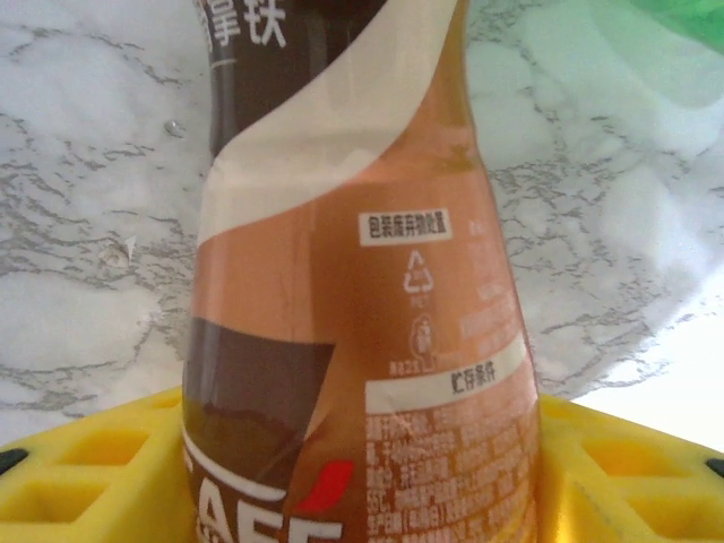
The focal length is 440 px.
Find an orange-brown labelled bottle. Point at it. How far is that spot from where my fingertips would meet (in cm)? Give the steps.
Where the fingertips would meet: pixel (364, 407), depth ≈ 9.5 cm
Orange-brown labelled bottle: pixel (362, 339), depth ≈ 5.6 cm
Forward = object depth - fingertip depth = 5.6 - 9.5 = -3.9 cm
Right of the fingertips ≈ -0.1 cm
Down from the fingertips ≈ -2.1 cm
Total distance = √(forward² + right² + down²) = √((-3.9)² + (-0.1)² + (-2.1)²) = 4.4 cm
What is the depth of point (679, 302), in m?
0.122
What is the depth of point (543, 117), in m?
0.101
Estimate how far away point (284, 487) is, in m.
0.056
